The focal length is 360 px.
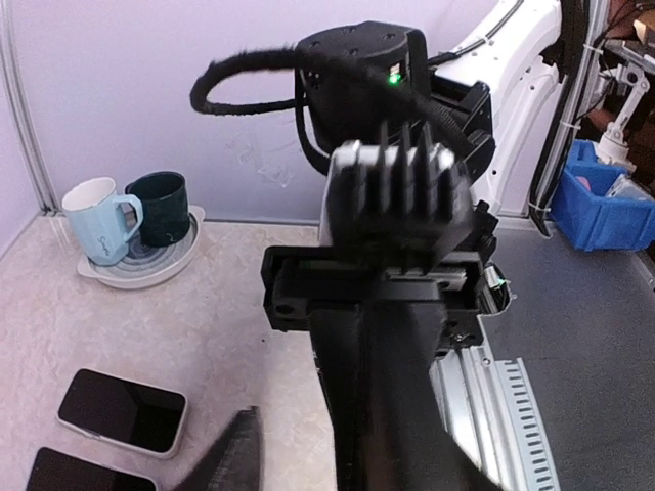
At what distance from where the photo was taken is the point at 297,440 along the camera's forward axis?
12.43 inches

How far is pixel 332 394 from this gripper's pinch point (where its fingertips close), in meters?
0.03

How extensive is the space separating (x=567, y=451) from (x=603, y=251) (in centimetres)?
44.9

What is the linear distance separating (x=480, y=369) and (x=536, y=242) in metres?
0.32

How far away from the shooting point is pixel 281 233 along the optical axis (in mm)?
569

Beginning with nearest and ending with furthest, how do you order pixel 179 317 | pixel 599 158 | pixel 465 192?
pixel 465 192 < pixel 179 317 < pixel 599 158

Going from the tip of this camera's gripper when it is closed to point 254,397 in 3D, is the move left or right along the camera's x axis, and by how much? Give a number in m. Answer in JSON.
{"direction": "left", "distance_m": 0.079}

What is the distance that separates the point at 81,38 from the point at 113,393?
0.56m

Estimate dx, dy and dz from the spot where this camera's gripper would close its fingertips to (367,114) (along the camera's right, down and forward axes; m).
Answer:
(0.017, -0.112, 0.066)

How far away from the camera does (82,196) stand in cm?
42.4

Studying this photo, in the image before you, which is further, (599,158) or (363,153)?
(599,158)

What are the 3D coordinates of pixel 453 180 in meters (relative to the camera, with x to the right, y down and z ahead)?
(0.029, -0.015, 0.079)

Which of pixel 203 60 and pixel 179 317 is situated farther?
pixel 203 60

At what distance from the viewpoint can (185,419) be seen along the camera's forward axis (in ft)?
1.04

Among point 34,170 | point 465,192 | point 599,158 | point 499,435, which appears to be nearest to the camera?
point 465,192

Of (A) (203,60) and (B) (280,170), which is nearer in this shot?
(A) (203,60)

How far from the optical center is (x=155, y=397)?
1.058ft

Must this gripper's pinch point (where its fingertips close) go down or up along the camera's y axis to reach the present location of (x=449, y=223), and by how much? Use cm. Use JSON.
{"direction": "up", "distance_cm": 5.6}

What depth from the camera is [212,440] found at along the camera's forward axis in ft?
1.01

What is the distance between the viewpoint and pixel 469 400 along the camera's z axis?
353mm

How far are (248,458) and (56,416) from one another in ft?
1.21

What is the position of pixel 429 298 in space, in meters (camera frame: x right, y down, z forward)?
(0.041, 0.021, 0.141)

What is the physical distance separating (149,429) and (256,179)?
0.45 metres

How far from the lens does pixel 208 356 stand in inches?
15.14

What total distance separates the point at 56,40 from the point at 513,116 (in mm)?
727

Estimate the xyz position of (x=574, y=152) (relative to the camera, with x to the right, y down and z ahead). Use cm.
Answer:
(59.6, -22.5, 71.6)

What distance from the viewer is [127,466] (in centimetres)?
26.9
